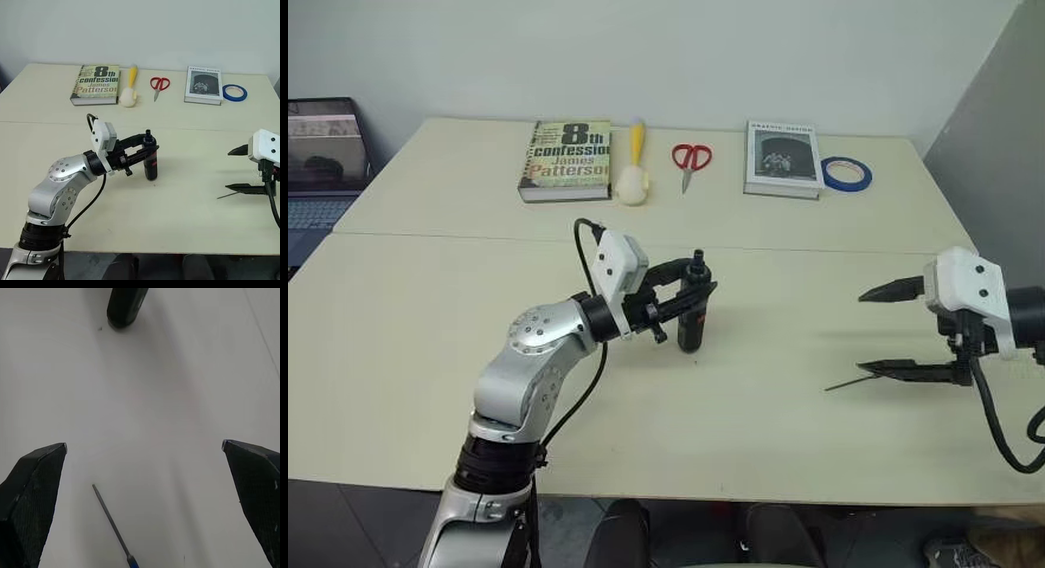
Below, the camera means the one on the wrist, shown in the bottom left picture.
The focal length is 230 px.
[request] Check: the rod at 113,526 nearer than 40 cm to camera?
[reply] yep
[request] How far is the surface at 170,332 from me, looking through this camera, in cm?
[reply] about 29.9 cm
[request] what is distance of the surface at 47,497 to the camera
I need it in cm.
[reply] about 7.7 cm
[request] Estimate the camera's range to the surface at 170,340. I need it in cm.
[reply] about 29.6 cm
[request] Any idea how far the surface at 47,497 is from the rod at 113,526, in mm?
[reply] about 149 mm
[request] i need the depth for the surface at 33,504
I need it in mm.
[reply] about 66 mm
